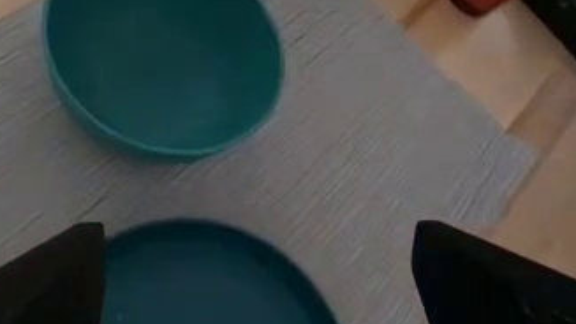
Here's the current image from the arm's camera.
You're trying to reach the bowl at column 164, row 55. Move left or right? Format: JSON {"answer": "left"}
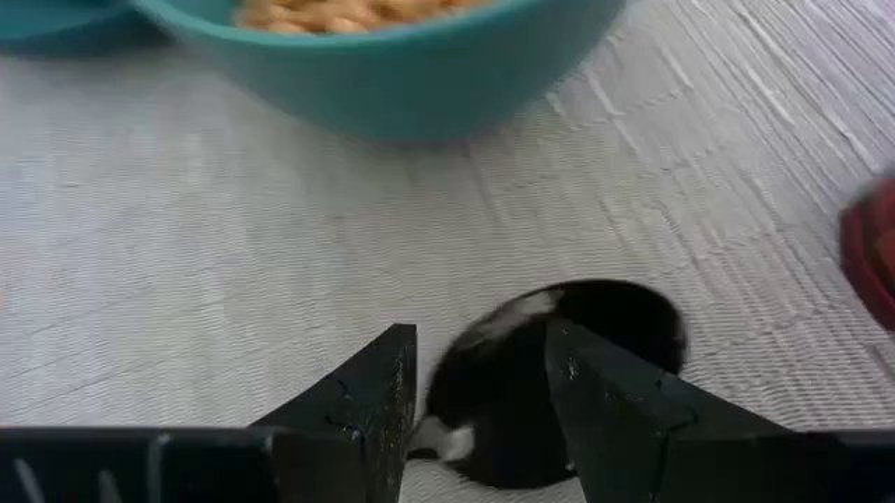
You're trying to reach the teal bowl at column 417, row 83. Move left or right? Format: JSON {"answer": "left"}
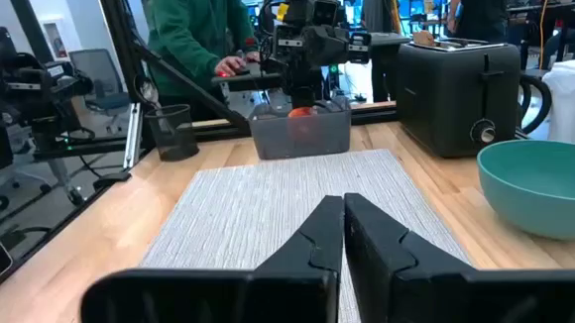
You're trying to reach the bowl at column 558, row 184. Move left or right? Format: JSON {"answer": "right"}
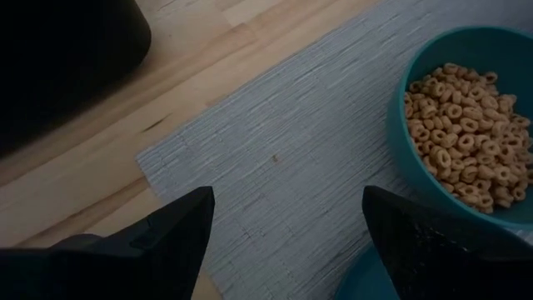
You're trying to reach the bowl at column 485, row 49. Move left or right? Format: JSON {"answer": "right"}
